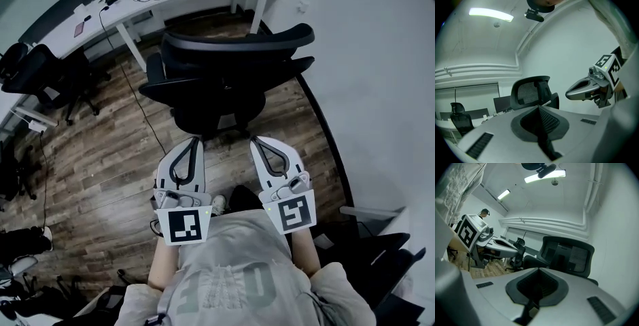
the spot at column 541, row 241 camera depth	226.6 cm
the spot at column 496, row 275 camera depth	107.4 cm
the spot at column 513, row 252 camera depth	16.8 cm
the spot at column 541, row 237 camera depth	230.7 cm
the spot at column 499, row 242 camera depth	18.3 cm
